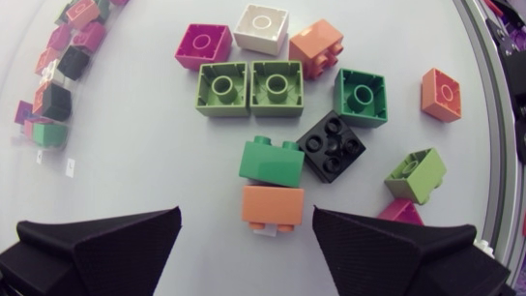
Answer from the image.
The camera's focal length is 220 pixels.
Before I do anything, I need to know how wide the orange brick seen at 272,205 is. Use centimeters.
1.8 cm

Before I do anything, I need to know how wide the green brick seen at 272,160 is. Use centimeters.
1.9 cm

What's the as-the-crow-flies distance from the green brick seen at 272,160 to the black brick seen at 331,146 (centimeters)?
3.8 cm

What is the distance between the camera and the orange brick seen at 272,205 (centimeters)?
10.9 cm

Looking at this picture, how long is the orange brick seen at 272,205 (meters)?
0.030 m

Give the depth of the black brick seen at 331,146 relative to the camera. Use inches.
4.8 in

